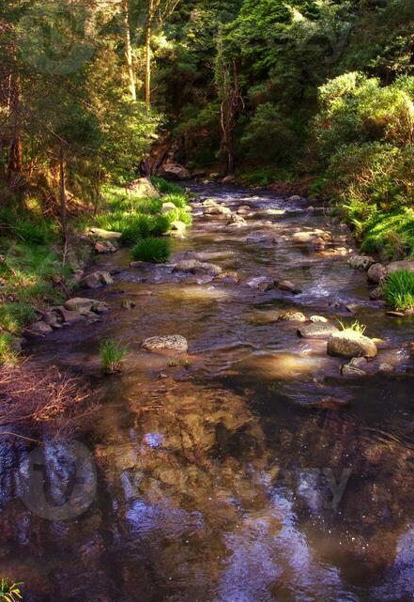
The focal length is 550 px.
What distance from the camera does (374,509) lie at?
4.36 metres

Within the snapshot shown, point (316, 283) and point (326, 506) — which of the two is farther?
point (316, 283)

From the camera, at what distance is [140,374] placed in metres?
6.84

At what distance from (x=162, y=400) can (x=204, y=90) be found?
27876 mm

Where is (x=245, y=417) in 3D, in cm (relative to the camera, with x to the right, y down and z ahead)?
(41, 122, 579)

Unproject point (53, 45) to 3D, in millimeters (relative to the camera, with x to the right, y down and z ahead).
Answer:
(-2630, -4380, 9294)

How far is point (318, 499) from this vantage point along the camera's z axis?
4.52 meters

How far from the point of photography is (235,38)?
26921mm

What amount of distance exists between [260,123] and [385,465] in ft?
69.9

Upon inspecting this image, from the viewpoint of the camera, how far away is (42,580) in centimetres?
383

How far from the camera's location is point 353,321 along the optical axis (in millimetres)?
8145

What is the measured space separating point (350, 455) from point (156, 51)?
24623 millimetres

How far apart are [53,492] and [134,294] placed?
5.48 m

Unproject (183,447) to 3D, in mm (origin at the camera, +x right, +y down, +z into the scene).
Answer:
(-215, 1384, 5296)

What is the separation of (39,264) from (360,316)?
5795 mm

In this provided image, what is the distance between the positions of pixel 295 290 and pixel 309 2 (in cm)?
2087

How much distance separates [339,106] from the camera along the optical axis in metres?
17.0

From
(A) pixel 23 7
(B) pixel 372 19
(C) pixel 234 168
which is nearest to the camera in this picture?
(A) pixel 23 7

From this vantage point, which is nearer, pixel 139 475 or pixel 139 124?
pixel 139 475

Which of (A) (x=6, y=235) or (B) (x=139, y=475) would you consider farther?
(A) (x=6, y=235)

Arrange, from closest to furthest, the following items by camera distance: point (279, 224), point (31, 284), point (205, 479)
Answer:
point (205, 479) → point (31, 284) → point (279, 224)

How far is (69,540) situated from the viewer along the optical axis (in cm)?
420

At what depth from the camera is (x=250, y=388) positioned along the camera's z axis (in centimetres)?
641
